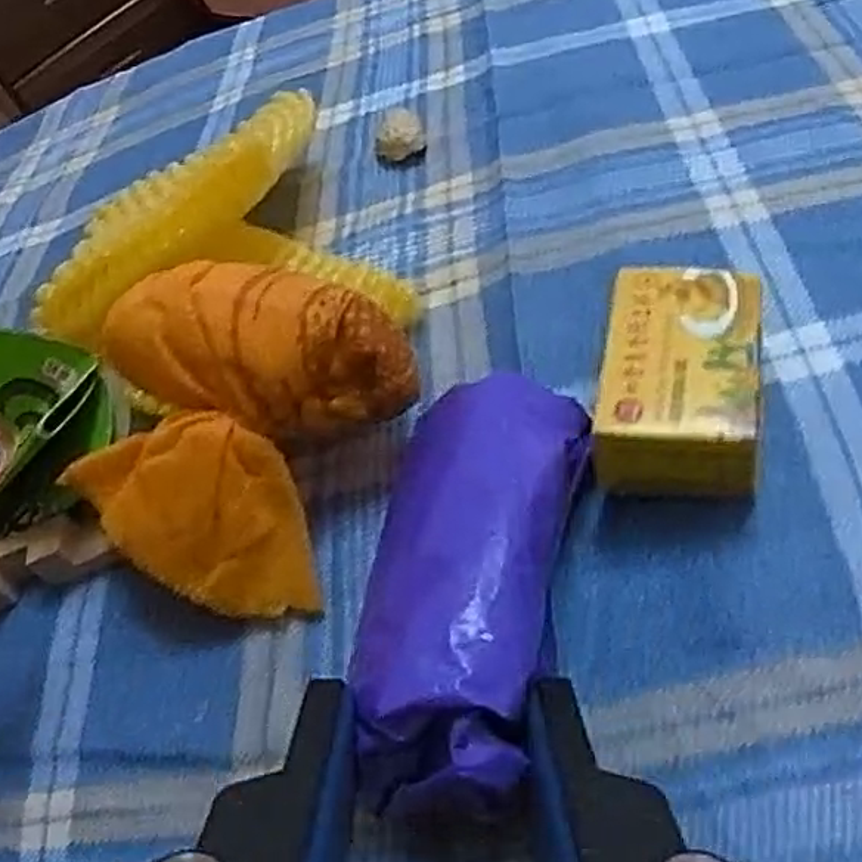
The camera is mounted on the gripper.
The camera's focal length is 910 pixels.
Q: Estimate how far from the lens the purple plastic-wrapped roll is. I need it in centimeters. Leave out the unit.
A: 12.0
Q: Can you estimate how wide the purple plastic-wrapped roll actually is in centimeters? Leave out the unit.
A: 2.7
